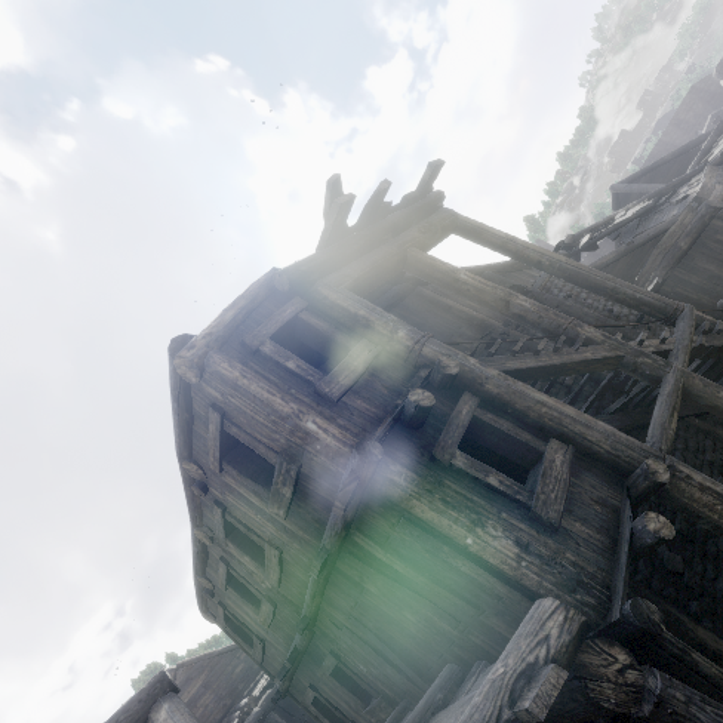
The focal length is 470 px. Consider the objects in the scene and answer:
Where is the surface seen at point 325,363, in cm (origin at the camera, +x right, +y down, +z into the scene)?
(-72, 8, 928)

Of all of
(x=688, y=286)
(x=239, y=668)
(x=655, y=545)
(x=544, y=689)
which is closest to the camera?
(x=544, y=689)

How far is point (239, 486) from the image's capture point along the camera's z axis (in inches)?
272

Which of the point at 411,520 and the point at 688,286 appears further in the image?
the point at 688,286

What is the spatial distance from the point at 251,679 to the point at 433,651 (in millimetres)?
16501

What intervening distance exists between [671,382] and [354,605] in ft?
18.8

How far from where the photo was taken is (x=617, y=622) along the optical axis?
13.1 ft

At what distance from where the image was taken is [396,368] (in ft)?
21.6

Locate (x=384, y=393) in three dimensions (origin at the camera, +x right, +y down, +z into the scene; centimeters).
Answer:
(29, 43, 611)

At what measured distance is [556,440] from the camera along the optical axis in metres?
5.88

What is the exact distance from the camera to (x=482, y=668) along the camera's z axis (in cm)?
464

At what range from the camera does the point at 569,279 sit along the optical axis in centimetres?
964

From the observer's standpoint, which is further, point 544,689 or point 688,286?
point 688,286

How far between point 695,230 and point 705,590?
1221 cm

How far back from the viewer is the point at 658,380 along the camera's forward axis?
7.37 m

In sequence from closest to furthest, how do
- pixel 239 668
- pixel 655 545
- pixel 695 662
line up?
pixel 695 662 < pixel 655 545 < pixel 239 668

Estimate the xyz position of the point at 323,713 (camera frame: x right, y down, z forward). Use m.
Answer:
(-0.88, 8.01, 10.09)

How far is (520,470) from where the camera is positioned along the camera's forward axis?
22.2 feet

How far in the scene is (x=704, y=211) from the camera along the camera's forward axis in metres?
14.8

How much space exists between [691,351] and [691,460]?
2.47 metres

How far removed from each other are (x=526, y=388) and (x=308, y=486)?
3.13m

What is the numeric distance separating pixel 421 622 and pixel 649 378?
513 cm

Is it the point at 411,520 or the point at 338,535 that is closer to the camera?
the point at 411,520
